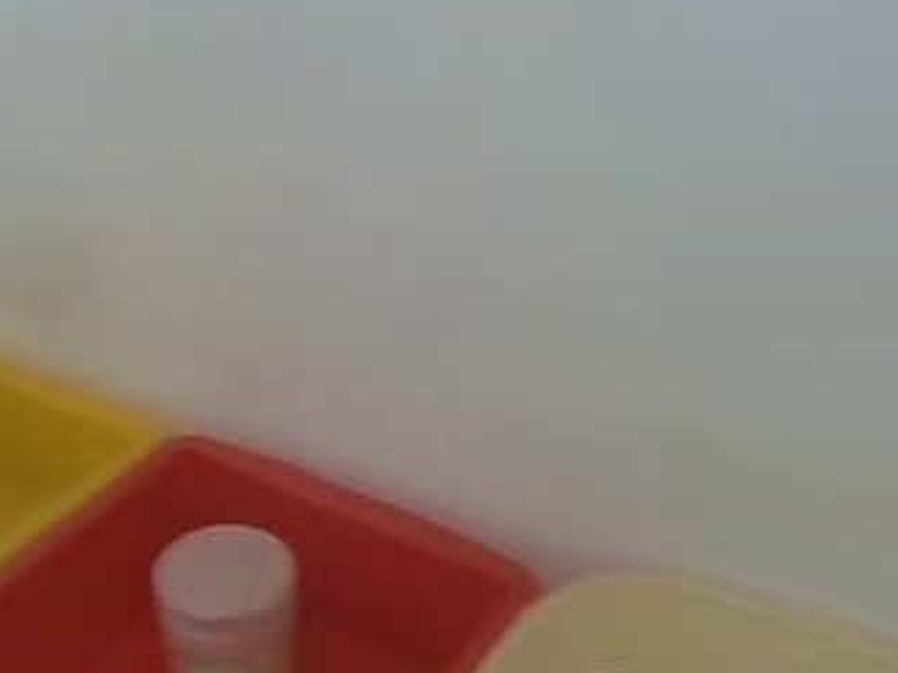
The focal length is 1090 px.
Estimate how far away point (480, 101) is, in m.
0.345
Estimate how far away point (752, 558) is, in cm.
37.7
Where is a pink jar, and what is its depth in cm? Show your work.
Location: (223, 580)
Edges: (167, 639), (292, 639)
Span in the image = 292 - 167 = 125 px
True span: about 4.5 cm
Distance = focal length * true span / span in the image = 1090 * 4.5 / 125 = 39.2 cm
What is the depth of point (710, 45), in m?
0.294
